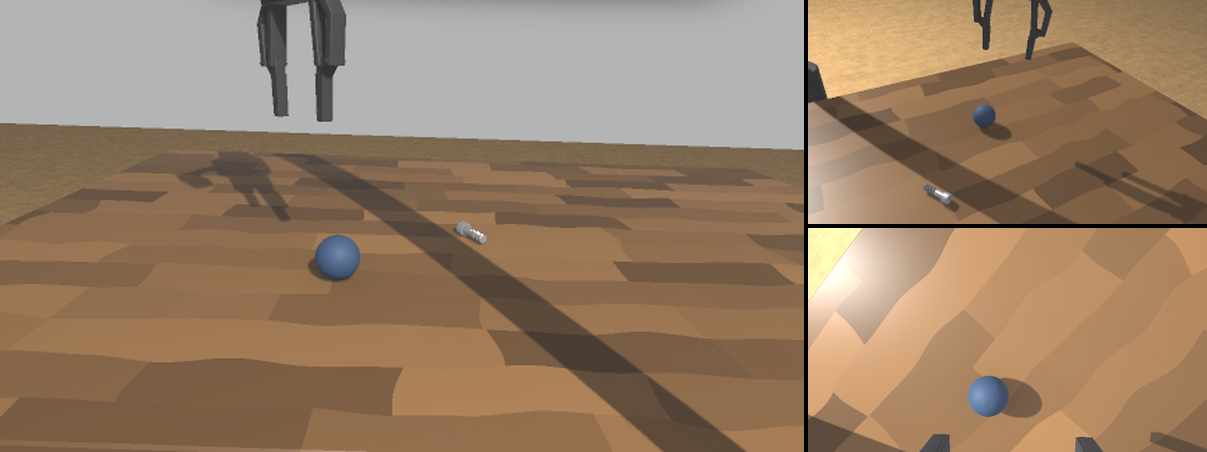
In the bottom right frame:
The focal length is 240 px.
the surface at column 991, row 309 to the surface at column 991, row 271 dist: 4.1 centimeters
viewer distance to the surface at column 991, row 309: 26.8 centimeters
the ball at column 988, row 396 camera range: 23.2 centimeters
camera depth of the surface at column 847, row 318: 28.3 centimeters
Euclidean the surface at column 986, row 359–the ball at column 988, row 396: 5.2 centimeters
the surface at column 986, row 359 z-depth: 27.3 centimeters
